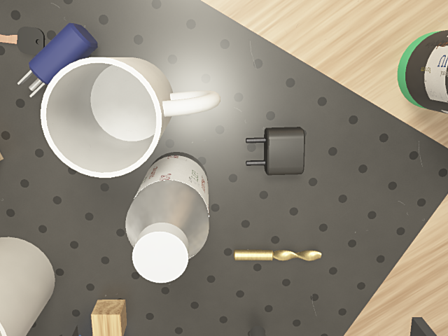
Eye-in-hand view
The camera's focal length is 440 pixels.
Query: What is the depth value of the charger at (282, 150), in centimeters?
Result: Roughly 34.8 centimeters
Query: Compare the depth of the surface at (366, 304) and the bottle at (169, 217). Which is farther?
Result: The surface at (366, 304)
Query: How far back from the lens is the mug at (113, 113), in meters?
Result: Roughly 0.355 meters
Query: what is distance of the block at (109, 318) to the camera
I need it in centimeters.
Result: Roughly 37.7 centimeters
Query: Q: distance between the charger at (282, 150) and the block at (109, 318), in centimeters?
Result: Roughly 20.7 centimeters
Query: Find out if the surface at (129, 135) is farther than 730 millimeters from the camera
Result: No
